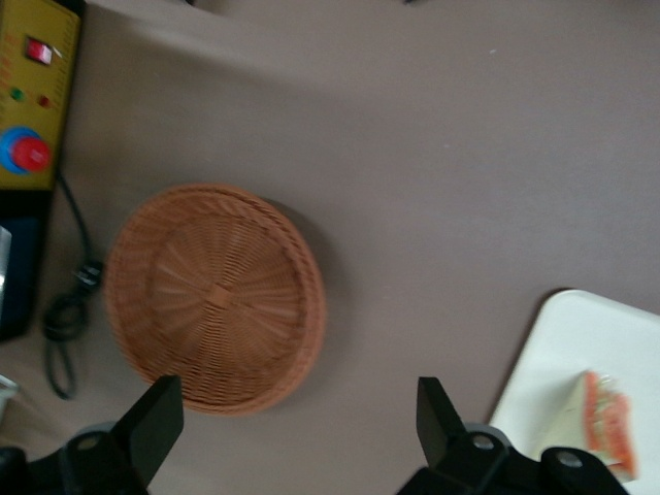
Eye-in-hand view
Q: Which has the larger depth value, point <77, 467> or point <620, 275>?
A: Point <620, 275>.
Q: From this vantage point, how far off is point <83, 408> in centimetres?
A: 61 centimetres.
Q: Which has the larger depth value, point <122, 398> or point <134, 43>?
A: Point <122, 398>.
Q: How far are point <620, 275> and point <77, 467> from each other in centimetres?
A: 53 centimetres.
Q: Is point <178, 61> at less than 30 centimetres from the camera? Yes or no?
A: No.
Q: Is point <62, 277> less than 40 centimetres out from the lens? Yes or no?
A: No.
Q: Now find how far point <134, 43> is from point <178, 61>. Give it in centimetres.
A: 7 centimetres.
